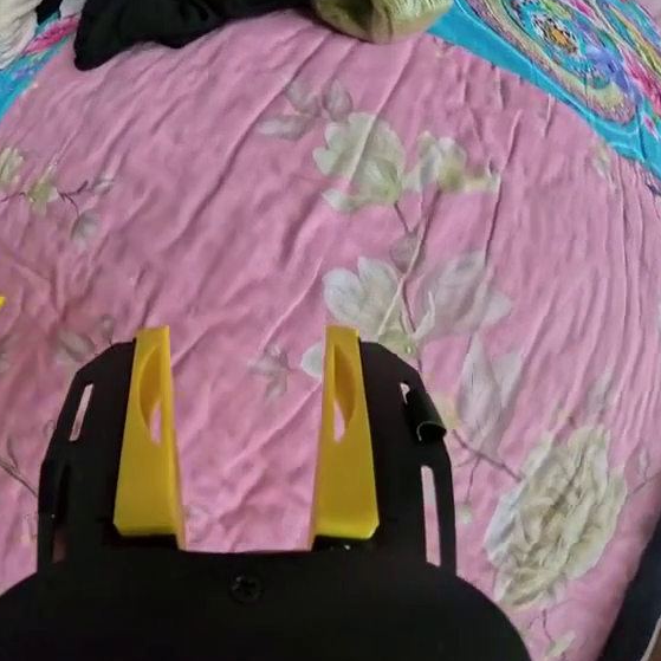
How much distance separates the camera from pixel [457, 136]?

24.7 cm.

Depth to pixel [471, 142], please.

24.8 cm.

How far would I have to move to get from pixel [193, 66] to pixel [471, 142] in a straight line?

25.6 cm.

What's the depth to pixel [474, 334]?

23.6 cm.

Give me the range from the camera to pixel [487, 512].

23.0 cm.

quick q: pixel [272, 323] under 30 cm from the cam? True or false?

True.

